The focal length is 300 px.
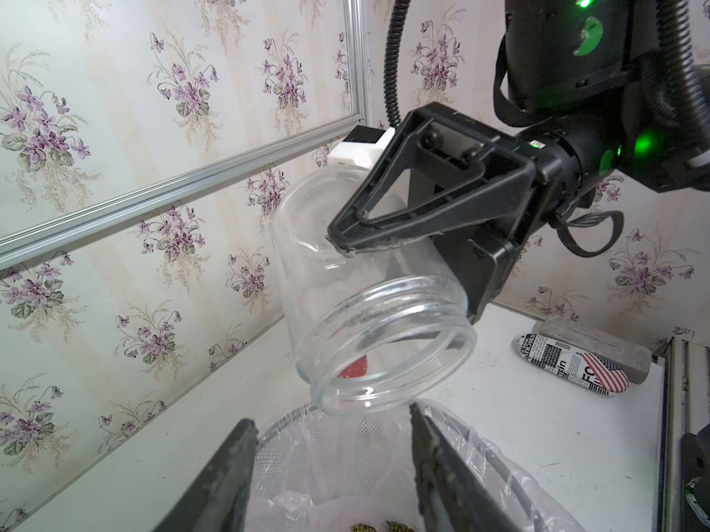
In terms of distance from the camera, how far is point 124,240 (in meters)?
0.50

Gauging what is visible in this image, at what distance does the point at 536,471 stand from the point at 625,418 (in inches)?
7.35

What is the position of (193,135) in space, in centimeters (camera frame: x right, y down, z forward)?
(-30.6, -23.0, 54.2)

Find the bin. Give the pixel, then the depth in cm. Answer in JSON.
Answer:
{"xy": [490, 454], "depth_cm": 23.4}

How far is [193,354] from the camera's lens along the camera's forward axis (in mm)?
646

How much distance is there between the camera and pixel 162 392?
61.0 cm

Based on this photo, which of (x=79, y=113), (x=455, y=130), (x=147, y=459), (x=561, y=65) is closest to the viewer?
(x=455, y=130)

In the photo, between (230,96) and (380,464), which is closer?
(380,464)

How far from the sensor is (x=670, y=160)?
0.550 feet

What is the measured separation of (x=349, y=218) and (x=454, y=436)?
20.5 centimetres

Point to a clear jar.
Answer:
(356, 299)

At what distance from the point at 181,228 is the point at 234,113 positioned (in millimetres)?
245

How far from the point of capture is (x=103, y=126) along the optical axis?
1.435ft

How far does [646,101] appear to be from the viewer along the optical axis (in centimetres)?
16.6

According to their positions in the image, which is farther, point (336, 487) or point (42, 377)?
point (42, 377)

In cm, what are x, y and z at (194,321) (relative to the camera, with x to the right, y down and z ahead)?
(-35.2, 11.3, 63.2)

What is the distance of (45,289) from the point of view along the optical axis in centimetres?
43.0

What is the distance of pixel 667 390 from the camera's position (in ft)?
1.82

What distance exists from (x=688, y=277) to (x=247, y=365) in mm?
876
